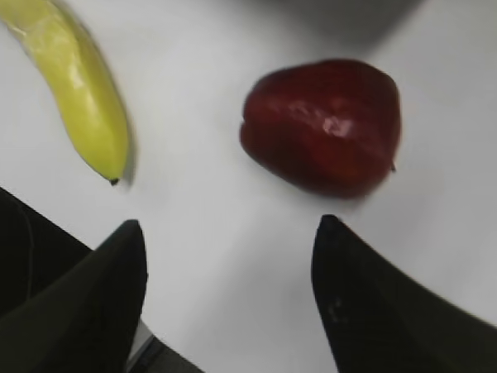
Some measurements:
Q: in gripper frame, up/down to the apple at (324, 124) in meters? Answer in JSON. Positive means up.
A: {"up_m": 0.013}
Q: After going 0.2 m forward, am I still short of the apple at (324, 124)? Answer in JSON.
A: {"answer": false}
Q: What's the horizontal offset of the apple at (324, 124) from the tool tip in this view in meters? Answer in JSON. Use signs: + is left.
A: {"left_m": -0.046}
